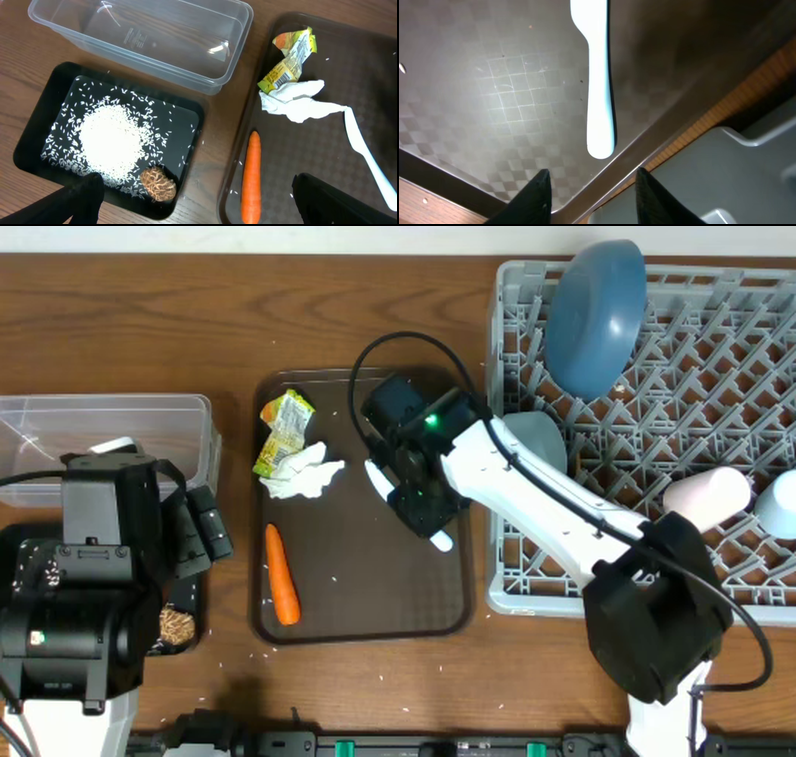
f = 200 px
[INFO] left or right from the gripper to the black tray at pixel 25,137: Left.
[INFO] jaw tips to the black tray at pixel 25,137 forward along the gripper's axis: 0.206 m.
